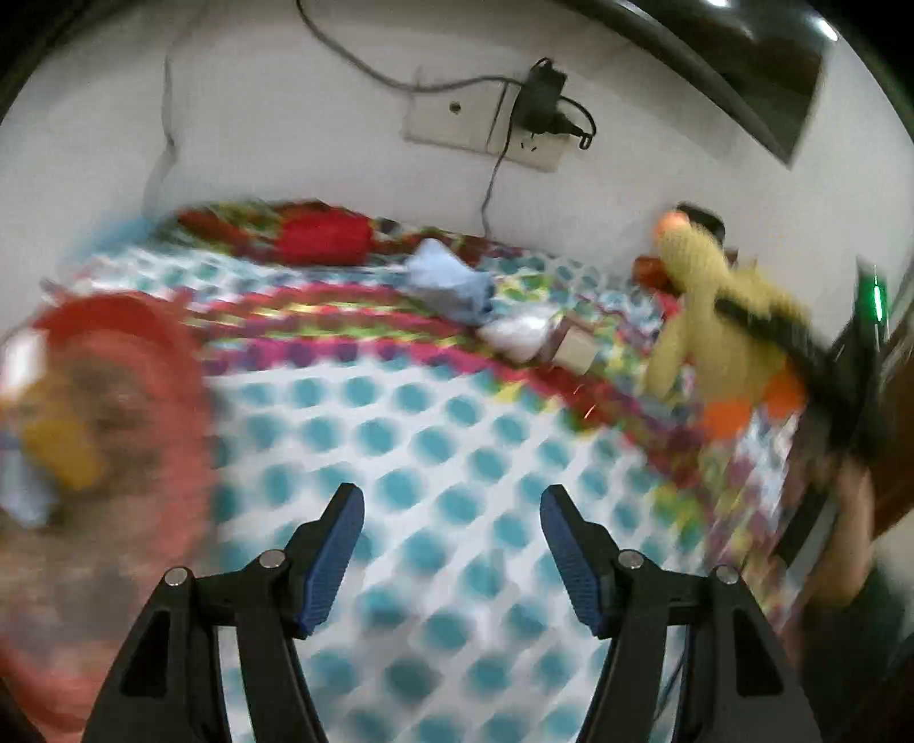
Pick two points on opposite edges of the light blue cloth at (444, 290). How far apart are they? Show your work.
True size ~ 4.6 cm
Opposite edges: (432, 310), (463, 262)
Size in the image = sqrt((463 - 432)**2 + (310 - 262)**2) = 57 px
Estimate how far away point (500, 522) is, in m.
0.19
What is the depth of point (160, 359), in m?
0.19
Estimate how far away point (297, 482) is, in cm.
16.9
